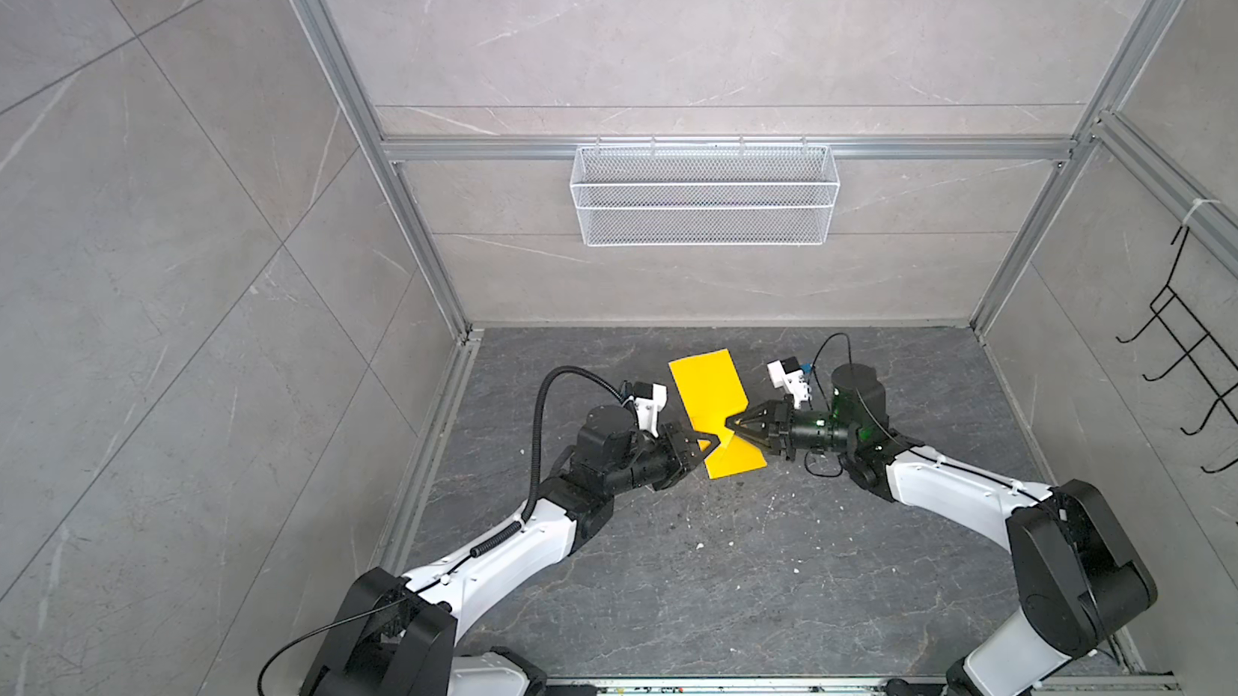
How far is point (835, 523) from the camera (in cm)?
93.7
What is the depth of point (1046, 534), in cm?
46.8
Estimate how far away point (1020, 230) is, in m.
1.091
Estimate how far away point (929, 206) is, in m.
1.054
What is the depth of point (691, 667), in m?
0.792
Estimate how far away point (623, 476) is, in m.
0.688
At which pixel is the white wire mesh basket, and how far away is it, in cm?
(775, 202), 90.4 cm
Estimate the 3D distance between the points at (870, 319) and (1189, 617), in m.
0.754
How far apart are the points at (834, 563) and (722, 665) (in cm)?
24.1
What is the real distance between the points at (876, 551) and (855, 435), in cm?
30.6
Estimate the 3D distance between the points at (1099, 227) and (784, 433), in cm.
68.7
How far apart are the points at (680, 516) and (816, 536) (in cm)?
23.4
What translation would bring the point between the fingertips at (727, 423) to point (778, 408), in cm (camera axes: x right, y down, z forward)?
6.6, -2.7, -6.7
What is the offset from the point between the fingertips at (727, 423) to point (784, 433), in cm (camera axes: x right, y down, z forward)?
7.3, 0.6, -8.3
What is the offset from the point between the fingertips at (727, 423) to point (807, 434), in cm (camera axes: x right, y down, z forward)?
10.8, 1.0, -6.3
